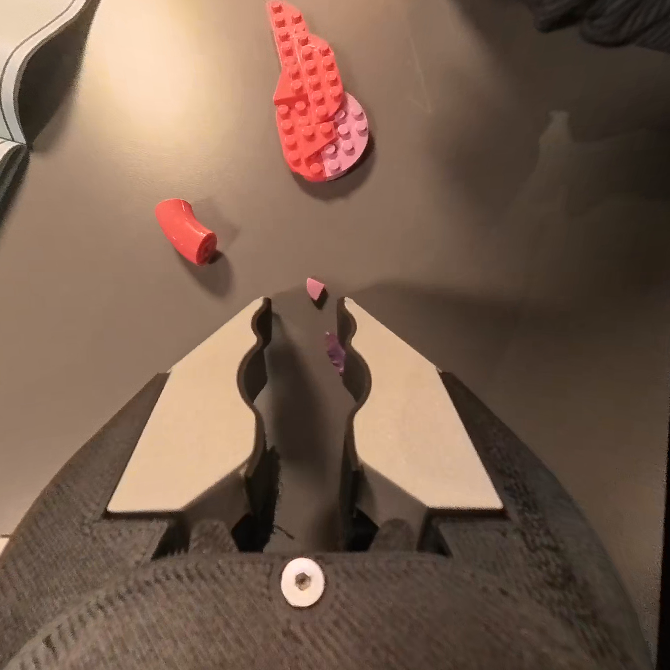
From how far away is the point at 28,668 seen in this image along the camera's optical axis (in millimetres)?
39

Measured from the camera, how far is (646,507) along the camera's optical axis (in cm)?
14.8

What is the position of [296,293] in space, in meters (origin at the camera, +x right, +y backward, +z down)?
(-0.018, -0.156, -0.018)

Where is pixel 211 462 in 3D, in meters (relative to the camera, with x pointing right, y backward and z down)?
(-0.025, -0.069, 0.026)

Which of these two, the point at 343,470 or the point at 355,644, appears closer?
the point at 355,644

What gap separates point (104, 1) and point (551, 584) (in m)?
0.286

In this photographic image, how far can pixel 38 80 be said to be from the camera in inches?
6.62

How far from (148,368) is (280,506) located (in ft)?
0.262

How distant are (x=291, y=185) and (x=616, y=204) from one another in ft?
0.476

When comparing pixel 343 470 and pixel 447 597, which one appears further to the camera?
pixel 343 470

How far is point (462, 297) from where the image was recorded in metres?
0.159

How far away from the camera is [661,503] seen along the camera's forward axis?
5.84 inches

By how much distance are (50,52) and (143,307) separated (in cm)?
14.5

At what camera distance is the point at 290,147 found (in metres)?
0.160

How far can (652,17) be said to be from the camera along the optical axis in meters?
0.169

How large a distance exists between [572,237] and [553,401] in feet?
0.239

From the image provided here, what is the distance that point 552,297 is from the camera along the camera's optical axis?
0.161 meters

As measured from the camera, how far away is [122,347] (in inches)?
5.81

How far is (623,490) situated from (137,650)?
0.174 meters

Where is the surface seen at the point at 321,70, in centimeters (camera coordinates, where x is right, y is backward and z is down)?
(-0.8, -16.4, -12.0)
